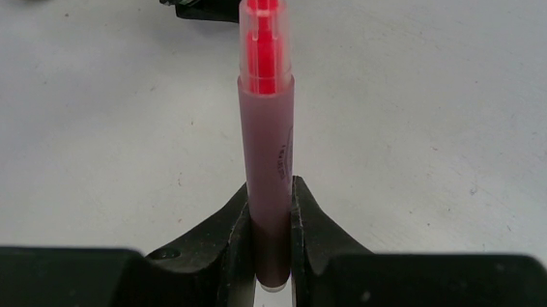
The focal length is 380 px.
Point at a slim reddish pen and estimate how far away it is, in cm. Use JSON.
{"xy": [265, 80], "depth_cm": 7.0}
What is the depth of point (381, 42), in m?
0.336
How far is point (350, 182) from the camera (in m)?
0.282
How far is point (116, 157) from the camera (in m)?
0.344
